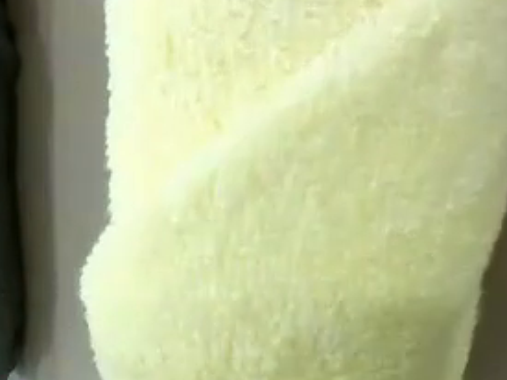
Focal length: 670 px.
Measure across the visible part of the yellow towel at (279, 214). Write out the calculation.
Real size ≈ 6.1 cm
Opposite edges: (110, 207), (499, 224)
Size in pixels = √((499 - 110)² + (224 - 207)²) = 389 px
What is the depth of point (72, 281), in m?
0.248
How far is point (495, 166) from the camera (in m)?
0.096
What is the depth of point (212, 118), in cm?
9.2
